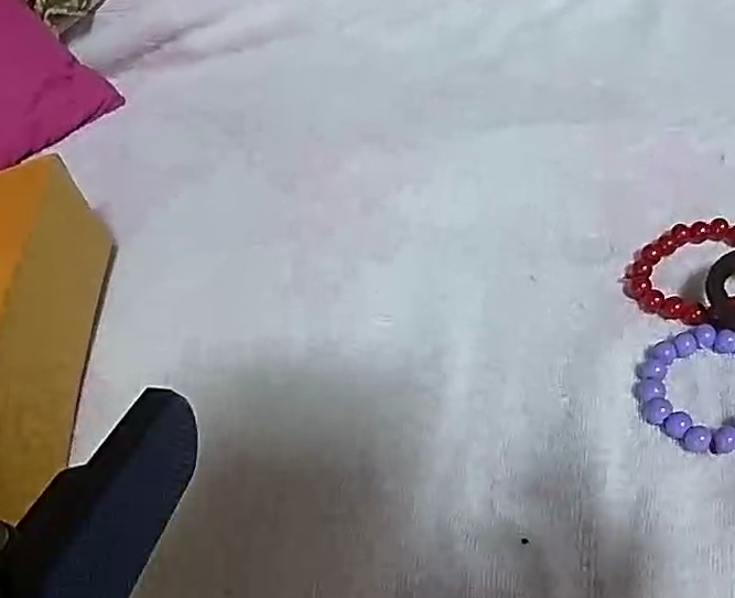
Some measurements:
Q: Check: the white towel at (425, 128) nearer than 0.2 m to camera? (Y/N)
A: N
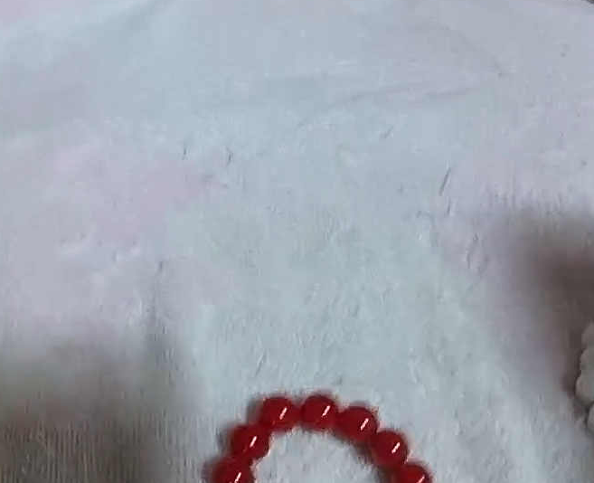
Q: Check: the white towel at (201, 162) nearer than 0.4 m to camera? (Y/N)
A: Y
